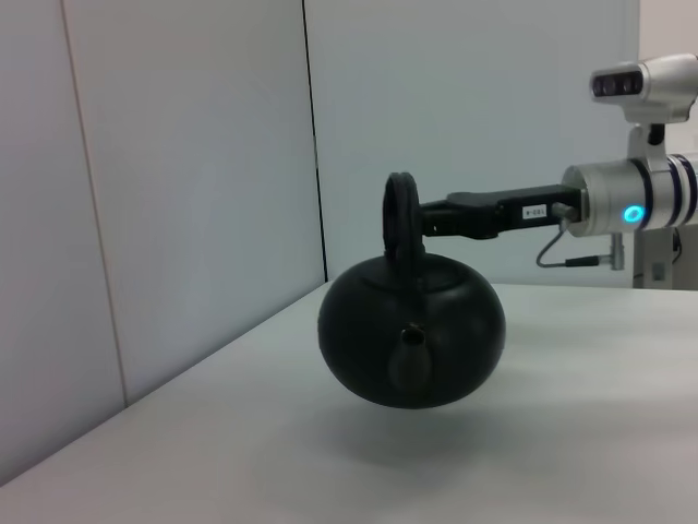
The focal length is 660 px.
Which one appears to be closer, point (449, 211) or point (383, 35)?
point (449, 211)

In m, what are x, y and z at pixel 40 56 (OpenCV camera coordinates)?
(-0.227, -0.157, 0.506)

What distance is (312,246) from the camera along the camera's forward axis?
92.6 cm

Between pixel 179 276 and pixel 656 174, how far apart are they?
43.5cm

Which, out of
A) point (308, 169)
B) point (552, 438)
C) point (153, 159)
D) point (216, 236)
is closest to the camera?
point (552, 438)

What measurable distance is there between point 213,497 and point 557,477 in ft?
0.73

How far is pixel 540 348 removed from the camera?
64.1 centimetres

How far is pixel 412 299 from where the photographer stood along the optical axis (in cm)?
41.3

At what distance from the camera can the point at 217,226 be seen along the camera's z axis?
0.72 meters

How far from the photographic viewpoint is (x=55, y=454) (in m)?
0.52

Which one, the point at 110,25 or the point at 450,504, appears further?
the point at 110,25

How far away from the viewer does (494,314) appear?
432mm

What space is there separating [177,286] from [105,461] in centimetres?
20.4

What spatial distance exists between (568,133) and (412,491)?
1.731ft

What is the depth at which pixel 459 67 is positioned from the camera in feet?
2.70

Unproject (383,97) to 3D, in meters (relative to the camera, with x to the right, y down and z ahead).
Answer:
(0.054, -0.218, 0.870)

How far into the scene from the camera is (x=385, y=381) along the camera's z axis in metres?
0.41

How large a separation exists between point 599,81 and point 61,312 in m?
0.44

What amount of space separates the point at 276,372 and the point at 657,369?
34.0 cm

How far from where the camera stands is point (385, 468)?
453mm

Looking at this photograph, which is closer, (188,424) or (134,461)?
(134,461)

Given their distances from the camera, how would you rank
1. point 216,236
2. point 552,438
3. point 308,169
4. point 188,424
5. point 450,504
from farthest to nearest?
point 308,169 > point 216,236 > point 188,424 > point 552,438 > point 450,504

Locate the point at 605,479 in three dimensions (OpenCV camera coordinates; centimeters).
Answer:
(16.5, 13.5, 42.0)
